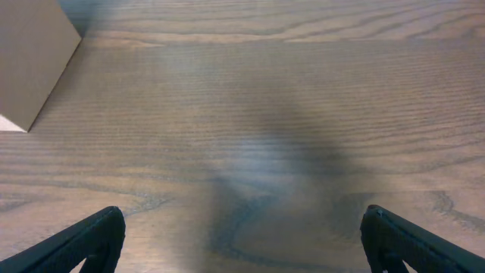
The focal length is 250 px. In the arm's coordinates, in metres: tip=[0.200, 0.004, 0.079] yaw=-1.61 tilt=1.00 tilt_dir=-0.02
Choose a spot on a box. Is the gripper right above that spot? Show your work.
Box: at (39, 36)
Spot straight below the gripper: (243, 255)
Gap right in the image: about -0.193 m
Gap up in the image: about 0.181 m
Image right, in the arm's axes = (cos(yaw), sin(yaw)) = (cos(-1.61), sin(-1.61)) = (-0.039, -0.999)
Image up, in the arm's axes = (-sin(yaw), cos(yaw)) = (0.999, -0.039)
Move = gap right * image right + gap up * image up = -0.193 * (-0.039, -0.999) + 0.181 * (0.999, -0.039) = (0.188, 0.186) m
New position = tip + move = (0.200, 0.004) + (0.188, 0.186) = (0.388, 0.190) m
Length of the move = sqrt(0.188^2 + 0.186^2) = 0.264 m
Lined up (within 0.02 m)? 0.264 >= 0.02, so no
